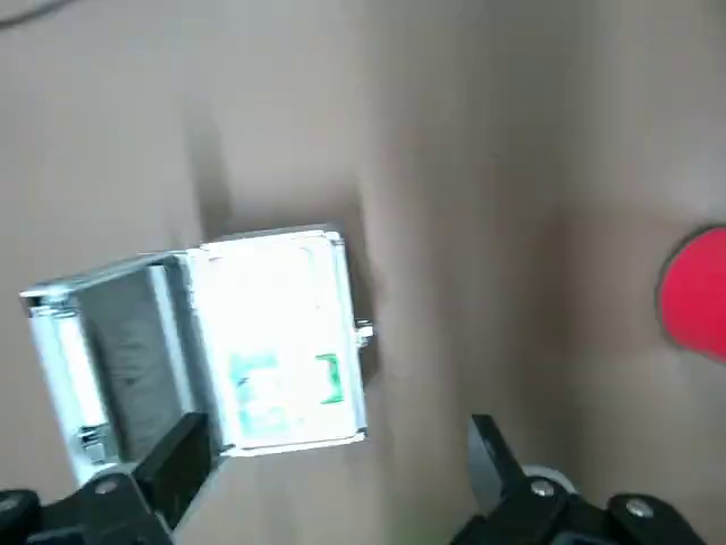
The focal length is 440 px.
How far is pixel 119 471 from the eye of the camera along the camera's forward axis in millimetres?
106

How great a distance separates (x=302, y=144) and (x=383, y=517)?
0.568 m

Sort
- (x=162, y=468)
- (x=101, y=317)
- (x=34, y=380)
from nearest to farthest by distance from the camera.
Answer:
(x=162, y=468) < (x=101, y=317) < (x=34, y=380)

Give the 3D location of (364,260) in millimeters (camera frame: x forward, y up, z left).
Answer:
(601, 25, 0)

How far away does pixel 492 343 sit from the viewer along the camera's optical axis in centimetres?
63.2

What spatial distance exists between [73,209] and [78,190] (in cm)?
2.7

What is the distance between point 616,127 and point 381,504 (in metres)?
0.638

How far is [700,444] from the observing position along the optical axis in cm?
67.6

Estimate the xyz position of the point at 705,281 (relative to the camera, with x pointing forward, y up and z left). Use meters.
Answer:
(0.549, -0.003, -0.428)

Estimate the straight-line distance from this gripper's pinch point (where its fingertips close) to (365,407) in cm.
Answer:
50.8

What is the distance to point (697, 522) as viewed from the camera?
2.307ft

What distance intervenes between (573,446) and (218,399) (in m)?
0.528

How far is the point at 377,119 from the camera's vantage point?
56.5 centimetres

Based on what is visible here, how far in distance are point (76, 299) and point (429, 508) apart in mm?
588

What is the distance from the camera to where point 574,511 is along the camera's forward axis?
0.093 metres

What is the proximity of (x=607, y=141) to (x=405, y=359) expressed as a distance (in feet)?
1.318

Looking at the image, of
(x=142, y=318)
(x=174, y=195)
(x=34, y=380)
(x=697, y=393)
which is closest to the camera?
(x=142, y=318)

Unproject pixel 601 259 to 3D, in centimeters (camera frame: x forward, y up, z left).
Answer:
(61.2, 2.7, -33.1)

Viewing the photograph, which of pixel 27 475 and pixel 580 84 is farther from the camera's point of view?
pixel 27 475

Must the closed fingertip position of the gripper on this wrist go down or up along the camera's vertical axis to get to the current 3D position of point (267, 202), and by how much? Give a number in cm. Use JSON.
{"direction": "up", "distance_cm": 15.1}

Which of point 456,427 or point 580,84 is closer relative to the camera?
point 580,84

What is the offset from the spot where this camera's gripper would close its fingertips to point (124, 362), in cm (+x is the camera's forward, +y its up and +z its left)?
(23.9, -2.5, 20.9)

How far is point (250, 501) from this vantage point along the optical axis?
0.669 m

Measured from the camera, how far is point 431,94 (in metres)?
0.561

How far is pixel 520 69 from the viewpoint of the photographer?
55.9 cm

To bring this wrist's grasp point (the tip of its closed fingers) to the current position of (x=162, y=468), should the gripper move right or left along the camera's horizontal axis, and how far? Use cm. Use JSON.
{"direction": "left", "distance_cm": 4.5}

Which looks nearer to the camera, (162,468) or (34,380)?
(162,468)
